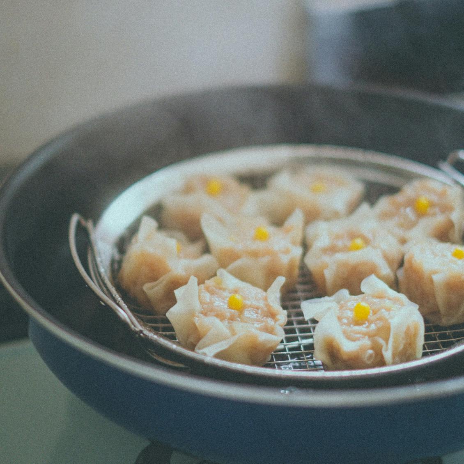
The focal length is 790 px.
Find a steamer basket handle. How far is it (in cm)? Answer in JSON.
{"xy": [108, 288], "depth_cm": 31.8}
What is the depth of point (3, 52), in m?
0.393
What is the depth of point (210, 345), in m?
0.302
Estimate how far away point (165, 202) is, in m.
0.392
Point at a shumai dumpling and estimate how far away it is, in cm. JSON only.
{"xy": [366, 327], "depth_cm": 30.7}
